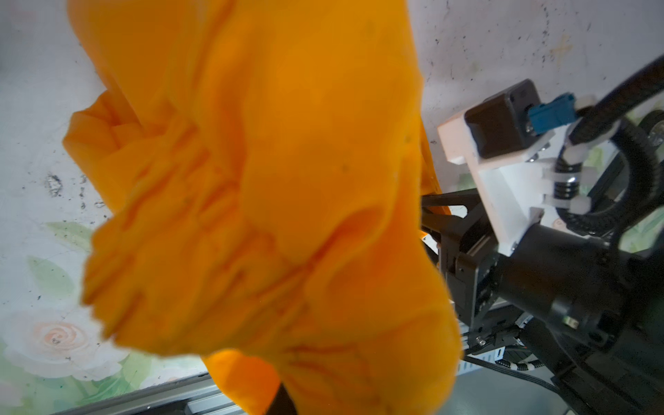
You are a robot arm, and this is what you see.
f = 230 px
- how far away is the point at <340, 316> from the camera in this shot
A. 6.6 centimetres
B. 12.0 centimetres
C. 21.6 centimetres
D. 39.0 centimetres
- A
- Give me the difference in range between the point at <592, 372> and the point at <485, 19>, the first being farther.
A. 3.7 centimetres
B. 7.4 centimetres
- A
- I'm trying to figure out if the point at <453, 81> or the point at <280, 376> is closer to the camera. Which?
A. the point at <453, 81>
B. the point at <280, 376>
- B
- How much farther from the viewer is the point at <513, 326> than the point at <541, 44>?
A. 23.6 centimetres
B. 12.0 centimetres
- B
